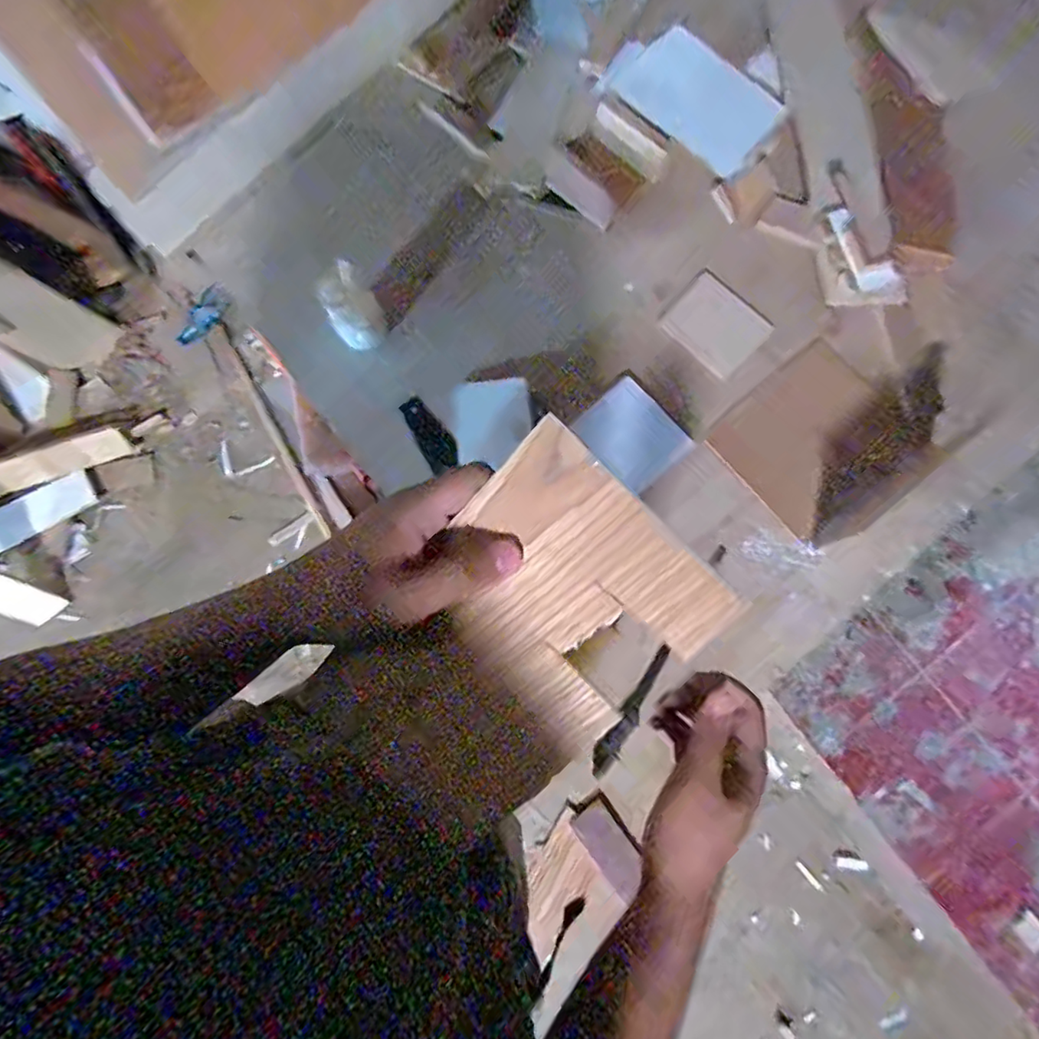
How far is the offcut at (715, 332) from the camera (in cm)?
80.3
